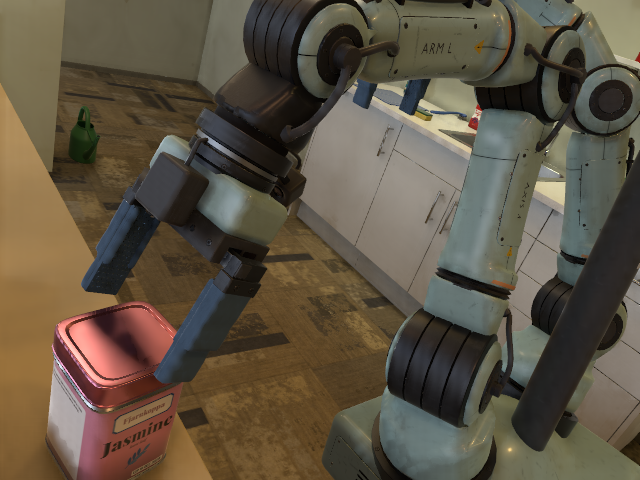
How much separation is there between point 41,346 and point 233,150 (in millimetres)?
310

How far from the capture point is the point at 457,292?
53.6cm

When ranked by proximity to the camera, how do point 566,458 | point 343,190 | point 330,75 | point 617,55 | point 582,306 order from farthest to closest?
1. point 343,190
2. point 617,55
3. point 566,458
4. point 582,306
5. point 330,75

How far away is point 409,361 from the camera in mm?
533

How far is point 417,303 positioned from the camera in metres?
2.58

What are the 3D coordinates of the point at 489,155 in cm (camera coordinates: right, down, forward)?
(17.2, -8.6, 51.7)

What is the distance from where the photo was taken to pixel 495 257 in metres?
0.52

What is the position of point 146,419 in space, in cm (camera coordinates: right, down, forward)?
(-12.6, 13.0, 36.8)

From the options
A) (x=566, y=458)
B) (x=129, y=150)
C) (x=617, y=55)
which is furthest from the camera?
(x=129, y=150)

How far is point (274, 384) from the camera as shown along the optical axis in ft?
6.30

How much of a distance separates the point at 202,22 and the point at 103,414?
525.3 centimetres

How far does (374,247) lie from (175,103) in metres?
2.75

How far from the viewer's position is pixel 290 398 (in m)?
1.88

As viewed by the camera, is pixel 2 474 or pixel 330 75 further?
pixel 2 474

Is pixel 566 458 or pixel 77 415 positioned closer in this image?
pixel 77 415

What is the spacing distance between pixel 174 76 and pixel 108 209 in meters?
2.90

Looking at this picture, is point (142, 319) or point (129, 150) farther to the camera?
point (129, 150)

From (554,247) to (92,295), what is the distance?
181.5cm

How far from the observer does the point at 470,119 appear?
2.74 m

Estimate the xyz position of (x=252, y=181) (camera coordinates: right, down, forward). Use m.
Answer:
(-0.043, -0.037, 0.325)

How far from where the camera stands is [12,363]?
0.46m

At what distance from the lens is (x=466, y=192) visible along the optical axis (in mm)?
536

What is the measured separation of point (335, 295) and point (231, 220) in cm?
231.1
